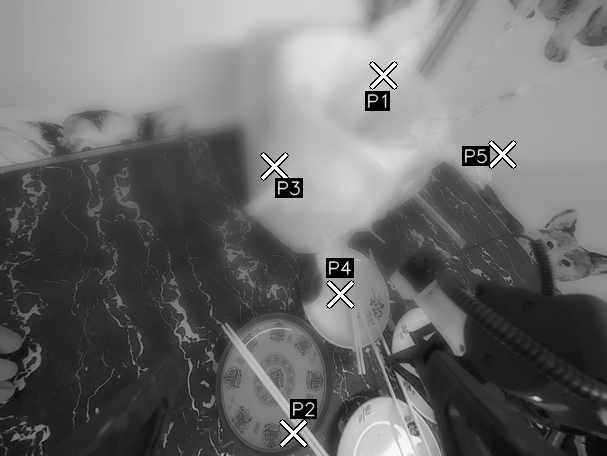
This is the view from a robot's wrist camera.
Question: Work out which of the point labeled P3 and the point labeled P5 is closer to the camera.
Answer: The point labeled P3.

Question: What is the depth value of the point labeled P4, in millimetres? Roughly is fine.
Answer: 412mm.

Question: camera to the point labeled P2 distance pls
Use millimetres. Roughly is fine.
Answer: 312mm.

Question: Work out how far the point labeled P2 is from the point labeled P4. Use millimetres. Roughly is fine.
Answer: 181mm.

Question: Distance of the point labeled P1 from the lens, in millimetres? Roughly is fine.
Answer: 317mm.

